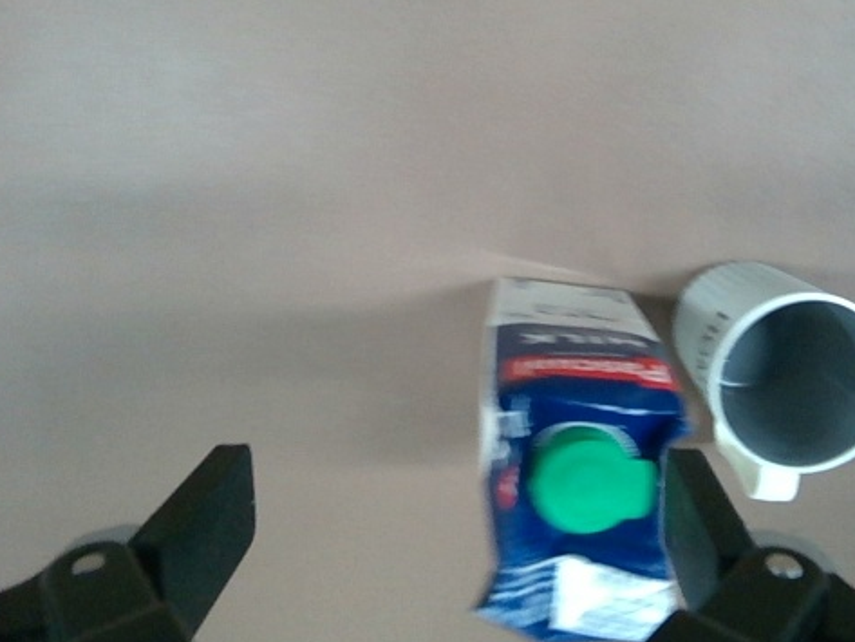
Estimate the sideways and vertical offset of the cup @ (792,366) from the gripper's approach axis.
17.0 centimeters right, then 3.5 centimeters down

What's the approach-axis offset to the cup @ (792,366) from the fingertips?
21.9 centimeters

